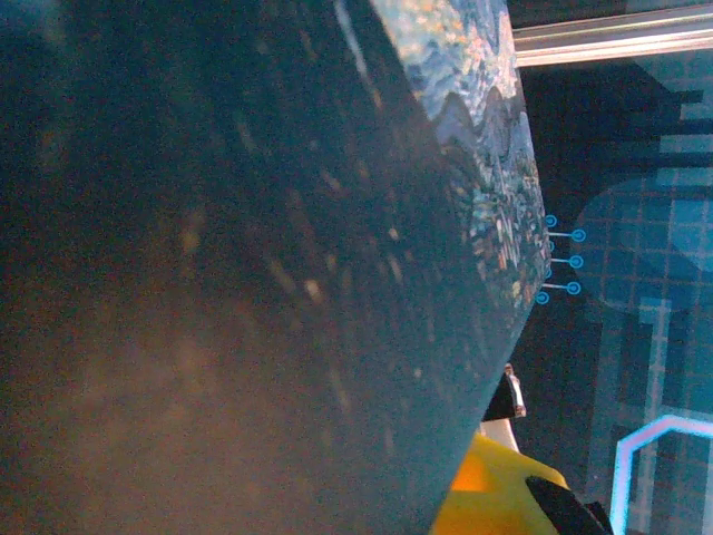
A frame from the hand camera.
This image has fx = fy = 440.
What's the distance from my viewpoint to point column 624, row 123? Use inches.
23.2

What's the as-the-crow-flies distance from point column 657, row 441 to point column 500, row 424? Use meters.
0.504

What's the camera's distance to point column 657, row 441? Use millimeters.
545

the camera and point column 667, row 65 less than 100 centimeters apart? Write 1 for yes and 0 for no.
1

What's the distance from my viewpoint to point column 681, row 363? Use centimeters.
54.2

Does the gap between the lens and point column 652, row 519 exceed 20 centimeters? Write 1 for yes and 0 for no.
1

